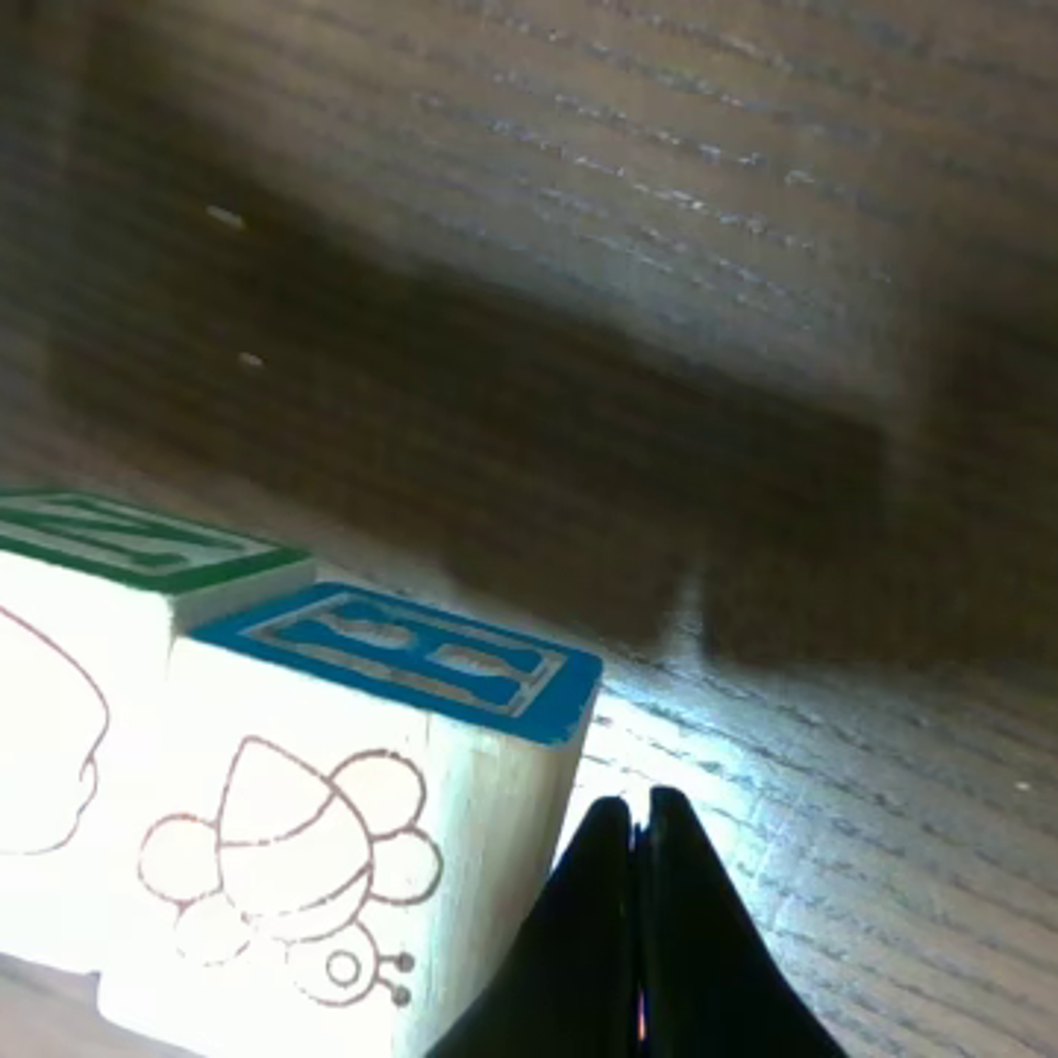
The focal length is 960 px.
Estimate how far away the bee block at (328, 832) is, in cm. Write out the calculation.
Physical span ≈ 3.0 cm
Endpoints: (162, 791), (538, 885)
Span in the image = √((538 - 162)² + (885 - 791)²) = 388 px
Depth = focal length · physical span / span in the image = 960 · 3.0 / 388 = 7.4 cm
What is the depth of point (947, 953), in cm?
11.4
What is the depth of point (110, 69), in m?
0.115
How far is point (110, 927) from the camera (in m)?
0.074
